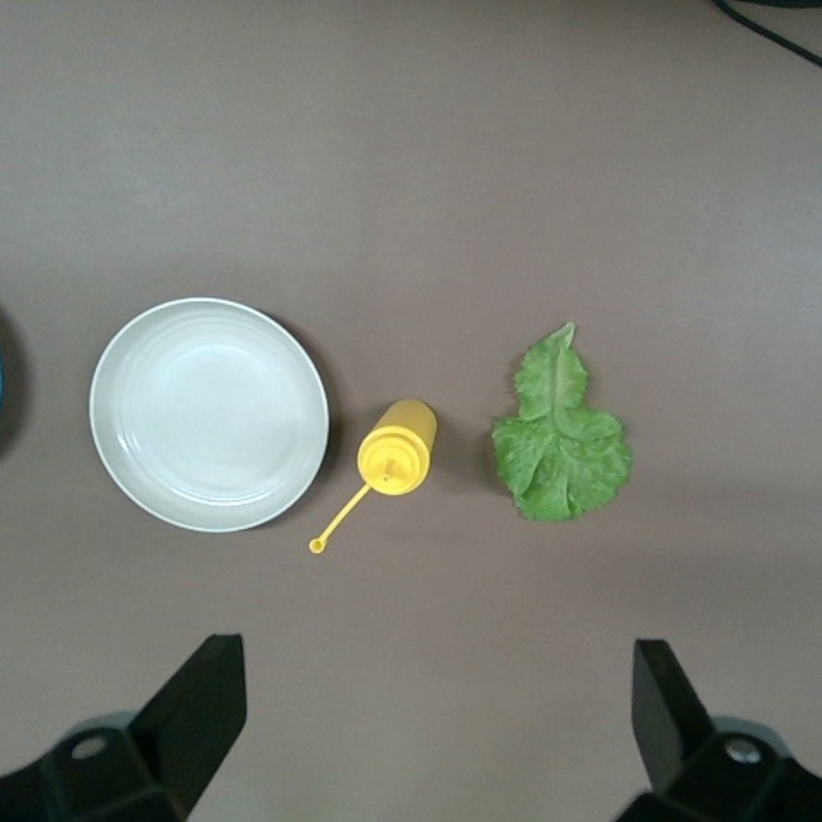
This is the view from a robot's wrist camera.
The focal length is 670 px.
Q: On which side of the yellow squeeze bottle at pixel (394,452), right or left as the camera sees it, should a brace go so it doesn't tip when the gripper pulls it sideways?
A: right
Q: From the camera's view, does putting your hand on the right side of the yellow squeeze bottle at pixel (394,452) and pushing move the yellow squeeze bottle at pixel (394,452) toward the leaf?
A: no
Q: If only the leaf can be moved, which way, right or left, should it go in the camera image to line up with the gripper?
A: left
